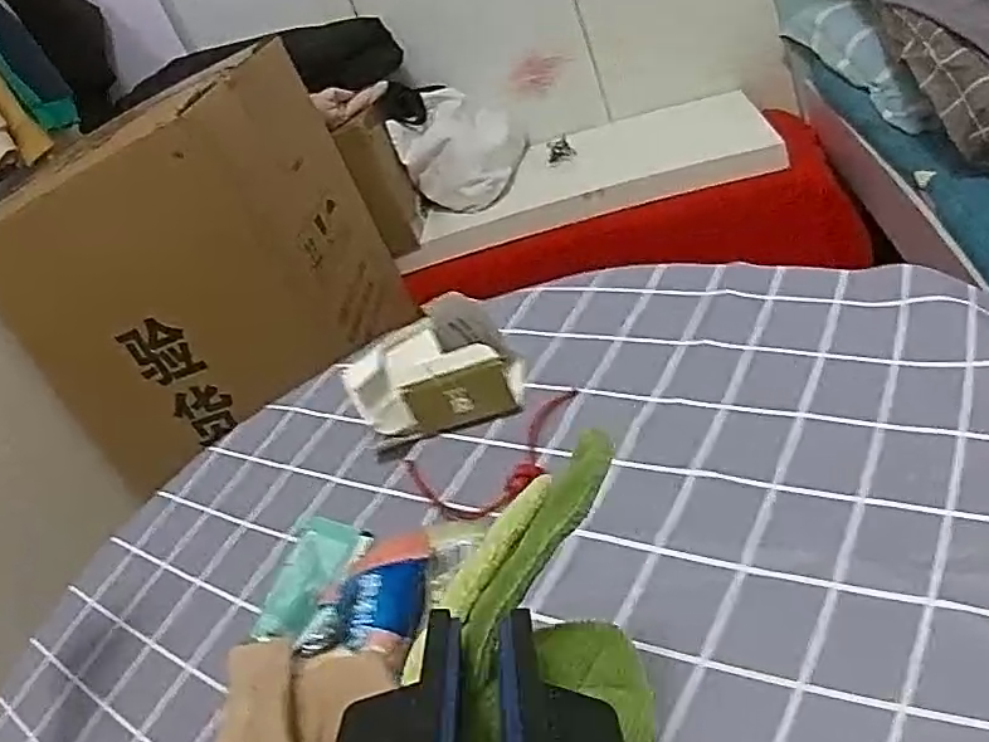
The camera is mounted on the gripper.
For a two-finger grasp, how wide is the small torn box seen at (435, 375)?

2.9 in.

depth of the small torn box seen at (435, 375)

13.7 in.

